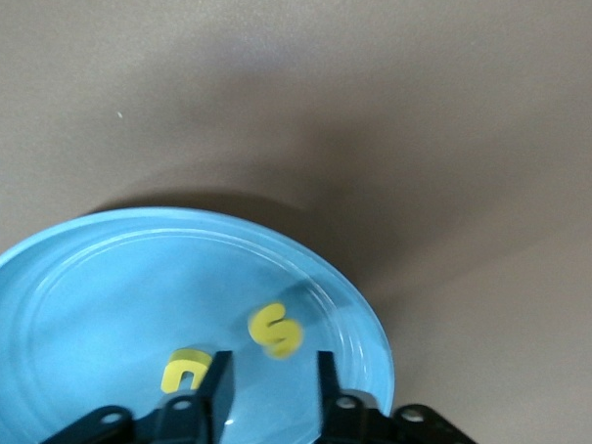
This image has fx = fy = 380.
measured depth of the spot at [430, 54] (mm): 145
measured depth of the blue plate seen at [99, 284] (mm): 166
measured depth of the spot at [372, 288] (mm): 184
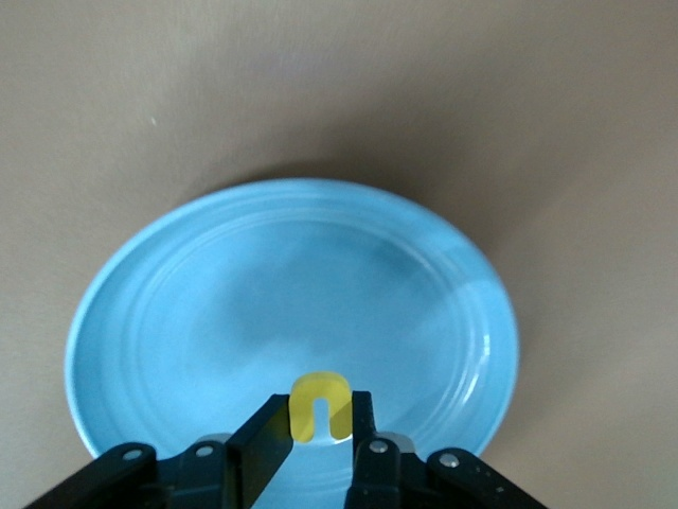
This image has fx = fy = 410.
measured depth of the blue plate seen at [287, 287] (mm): 181
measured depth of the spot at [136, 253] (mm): 151
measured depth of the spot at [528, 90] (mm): 166
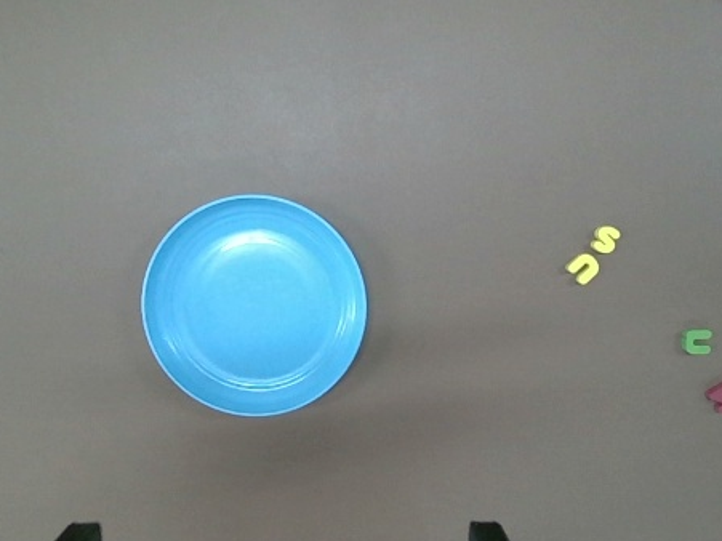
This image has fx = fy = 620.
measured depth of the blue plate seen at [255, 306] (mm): 557
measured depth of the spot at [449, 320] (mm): 577
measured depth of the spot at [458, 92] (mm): 560
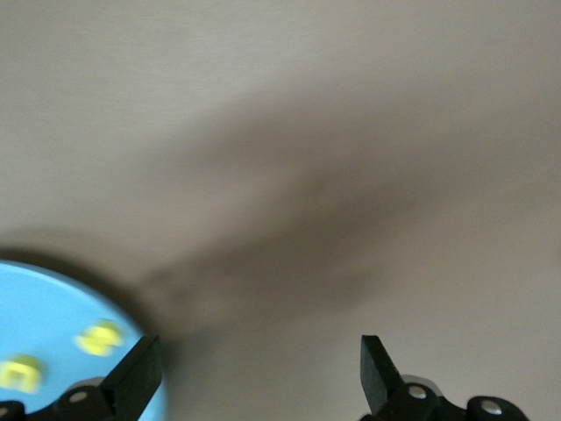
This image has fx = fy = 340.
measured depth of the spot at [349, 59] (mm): 194
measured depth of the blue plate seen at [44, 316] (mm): 223
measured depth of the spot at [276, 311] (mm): 243
